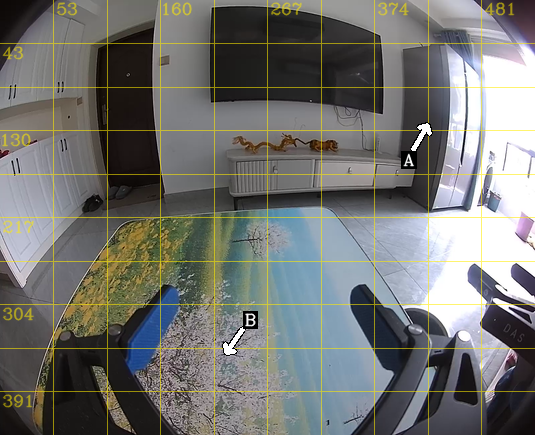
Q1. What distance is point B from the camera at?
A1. Approx. 0.21 m

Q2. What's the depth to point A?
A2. Approx. 1.34 m

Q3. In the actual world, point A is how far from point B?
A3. Approx. 2.29 m

